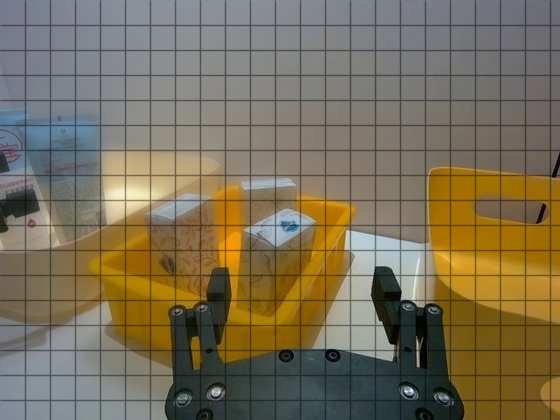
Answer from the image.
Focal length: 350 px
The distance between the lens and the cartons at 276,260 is 27 cm.
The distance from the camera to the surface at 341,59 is 45 cm.
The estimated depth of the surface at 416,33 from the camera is 40 cm.
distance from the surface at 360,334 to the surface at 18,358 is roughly 30 cm
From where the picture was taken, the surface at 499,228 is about 42 cm away.
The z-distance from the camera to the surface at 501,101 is 40 cm.
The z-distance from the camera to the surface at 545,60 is 37 cm.
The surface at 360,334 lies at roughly 32 cm from the camera.
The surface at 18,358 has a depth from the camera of 29 cm.
